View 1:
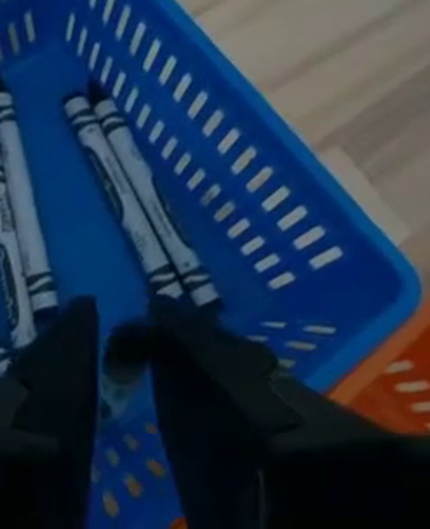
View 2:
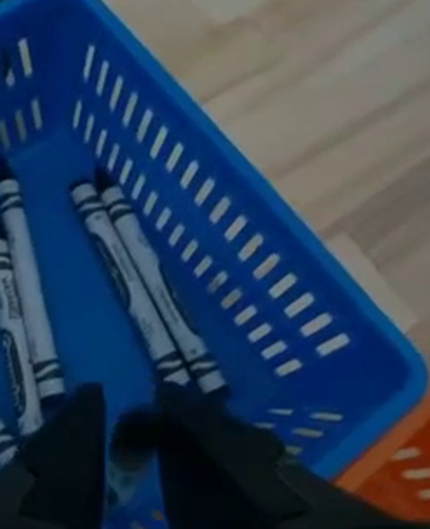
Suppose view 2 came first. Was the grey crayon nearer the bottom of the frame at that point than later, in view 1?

yes

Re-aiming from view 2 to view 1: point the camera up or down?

down

